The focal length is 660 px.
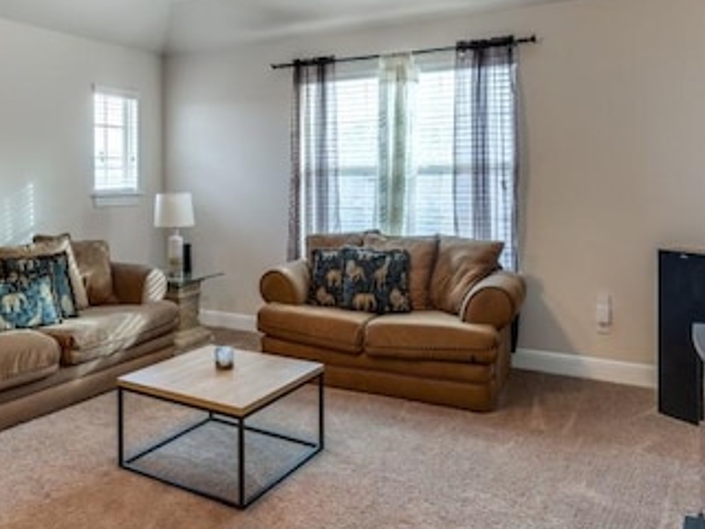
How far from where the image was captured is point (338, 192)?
5271 millimetres

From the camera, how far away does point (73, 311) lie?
13.3 ft

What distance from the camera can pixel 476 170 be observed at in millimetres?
4800

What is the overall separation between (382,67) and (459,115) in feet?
2.27

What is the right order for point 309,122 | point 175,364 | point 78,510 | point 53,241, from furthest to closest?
point 309,122 → point 53,241 → point 175,364 → point 78,510

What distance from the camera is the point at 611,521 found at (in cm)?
289

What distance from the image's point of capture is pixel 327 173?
523 centimetres

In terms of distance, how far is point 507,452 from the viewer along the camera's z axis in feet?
11.5

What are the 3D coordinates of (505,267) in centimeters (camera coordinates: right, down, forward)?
(102, -2, 484)

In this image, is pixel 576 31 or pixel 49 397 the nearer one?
pixel 49 397

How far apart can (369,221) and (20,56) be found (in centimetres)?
292

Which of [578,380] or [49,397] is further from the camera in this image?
[578,380]

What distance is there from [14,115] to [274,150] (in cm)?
211

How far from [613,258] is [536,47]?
150cm

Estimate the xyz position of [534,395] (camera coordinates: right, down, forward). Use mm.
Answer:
(1053, 752, 4377)

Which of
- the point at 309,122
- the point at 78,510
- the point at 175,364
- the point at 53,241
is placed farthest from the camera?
the point at 309,122

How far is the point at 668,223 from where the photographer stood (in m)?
4.50

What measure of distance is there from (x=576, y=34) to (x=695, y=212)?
1.34m

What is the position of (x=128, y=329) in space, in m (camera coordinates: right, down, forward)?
(-1.43, 0.40, 4.10)

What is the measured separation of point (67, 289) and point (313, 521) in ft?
7.48

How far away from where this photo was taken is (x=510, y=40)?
4.59m

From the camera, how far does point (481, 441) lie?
3.62 m
